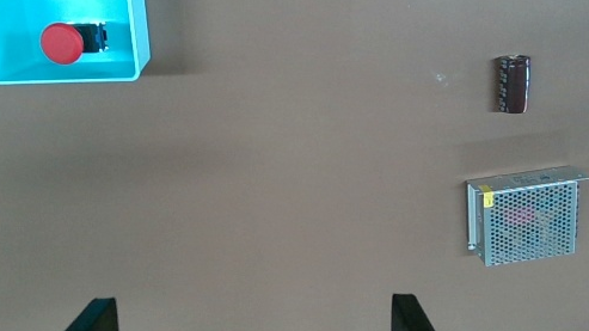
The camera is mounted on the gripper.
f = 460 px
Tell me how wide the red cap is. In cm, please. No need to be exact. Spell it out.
Four centimetres
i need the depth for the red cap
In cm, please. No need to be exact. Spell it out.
Forty-two centimetres
